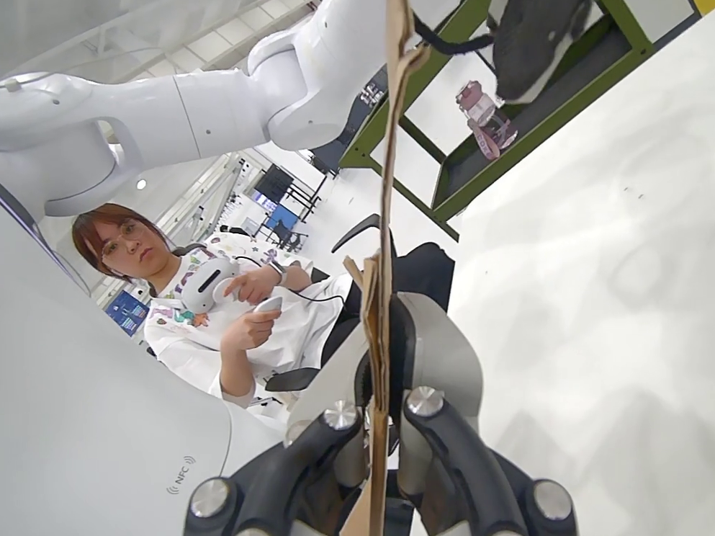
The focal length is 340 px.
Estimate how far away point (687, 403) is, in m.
0.200
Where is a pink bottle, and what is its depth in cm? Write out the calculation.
Location: (489, 122)
Edges: (460, 93), (505, 148)
Size in the image = √((505 − 460)² + (148 − 93)²) = 71 px
Real size ≈ 19.3 cm
Distance from the camera = focal length × real size / size in the image = 340 × 19.3 / 71 = 92.4 cm
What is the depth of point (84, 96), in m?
0.318
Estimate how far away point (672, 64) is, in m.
0.345
